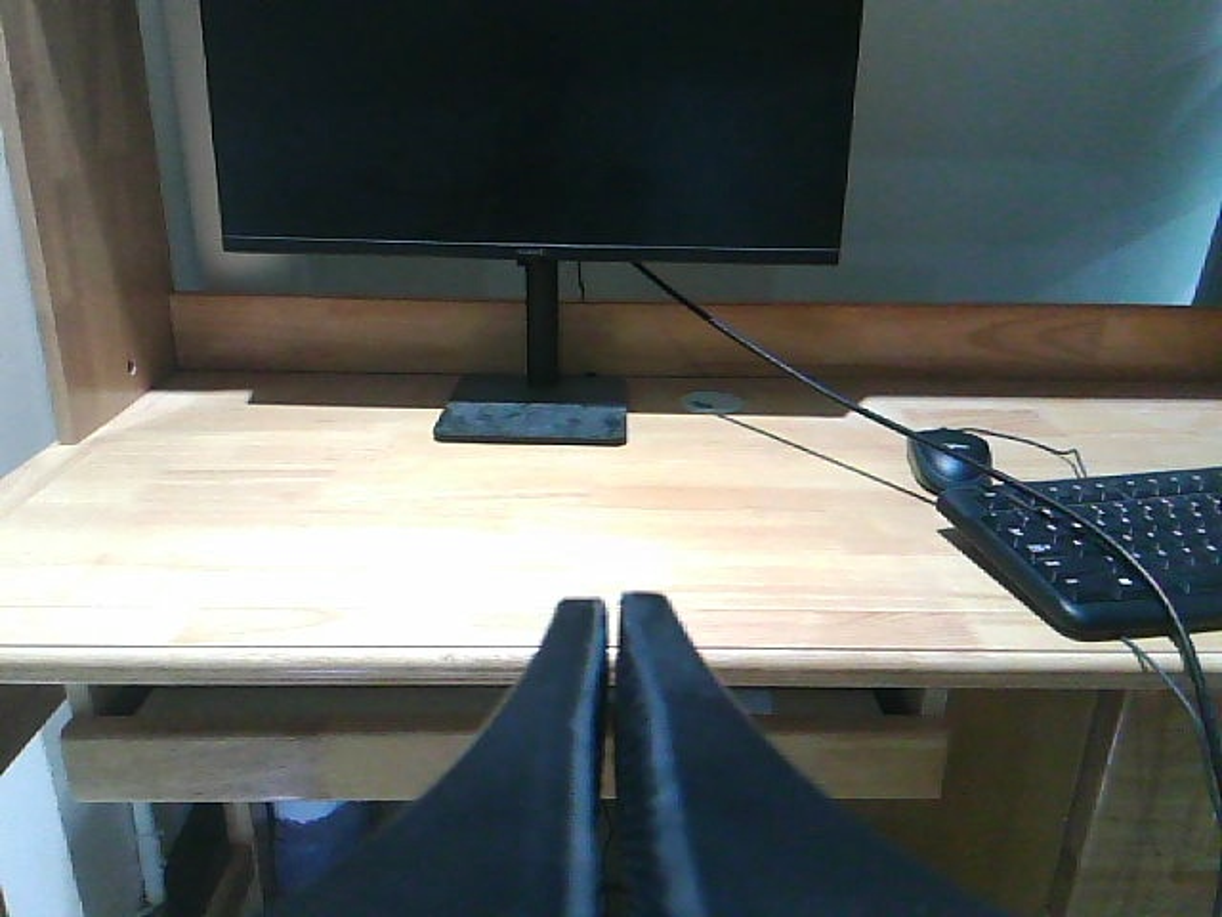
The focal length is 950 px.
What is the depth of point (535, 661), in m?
0.096
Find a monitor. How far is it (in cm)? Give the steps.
Position in the image: (531, 125)
Opposite edges: (220, 222), (842, 222)
Apparent size = 842 - 220 = 622 px
True size ~ 54.5 cm
Distance = focal length * true size / apparent size = 950 * 54.5 / 622 = 83.2 cm
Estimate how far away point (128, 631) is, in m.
0.545
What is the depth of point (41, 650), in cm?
53.0
